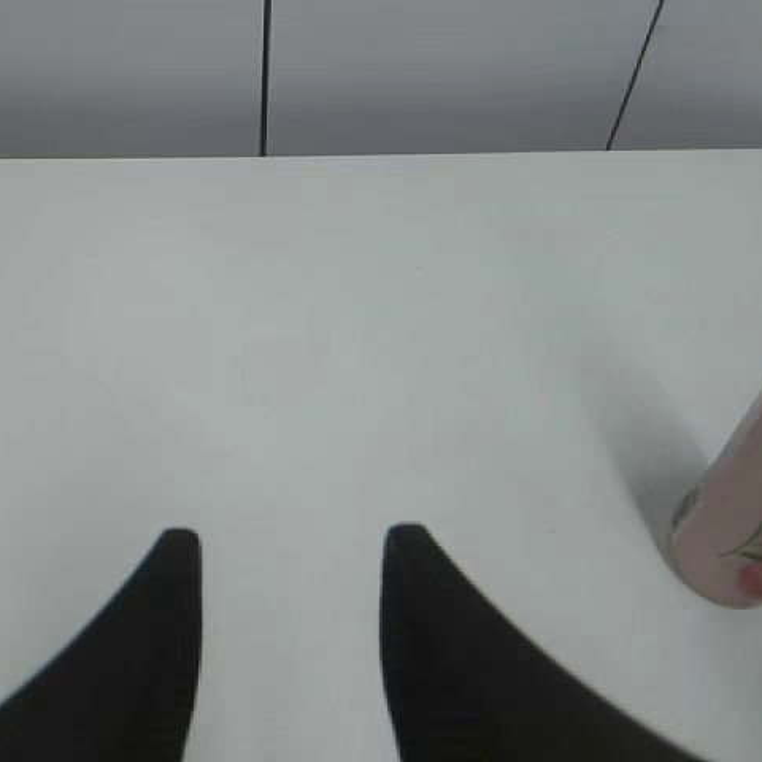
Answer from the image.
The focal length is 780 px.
**Which way is the master kong oolong tea bottle at (x=735, y=532) from the fingertips, left or right, and how far? Round it. Spell it out.**
right by twenty-two centimetres

